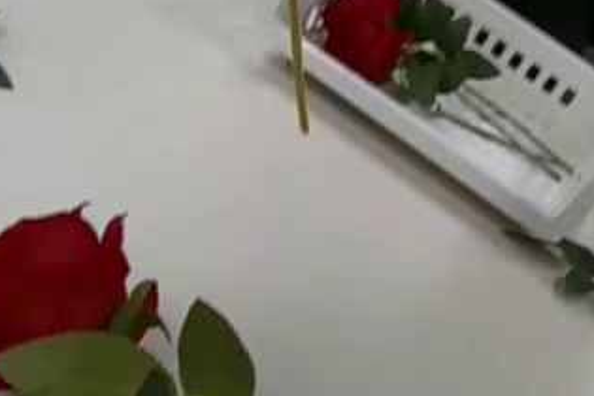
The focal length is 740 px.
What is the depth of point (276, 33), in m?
0.758
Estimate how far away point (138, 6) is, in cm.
68.1
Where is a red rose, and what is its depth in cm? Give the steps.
Location: (31, 280)
Edges: (7, 228), (68, 330)
Apparent span = sqrt((68 - 7)**2 + (330 - 228)**2) = 119 px
Physical span ~ 5.0 cm
Depth = focal length * physical span / apparent span = 740 * 5.0 / 119 = 31.1 cm
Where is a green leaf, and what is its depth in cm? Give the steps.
Location: (210, 355)
Edges: (179, 342), (254, 372)
Apparent span = sqrt((254 - 179)**2 + (372 - 342)**2) = 81 px
Physical span ~ 3.8 cm
Depth = focal length * physical span / apparent span = 740 * 3.8 / 81 = 34.7 cm
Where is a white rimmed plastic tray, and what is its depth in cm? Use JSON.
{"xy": [583, 115], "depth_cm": 87.0}
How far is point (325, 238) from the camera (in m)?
0.545
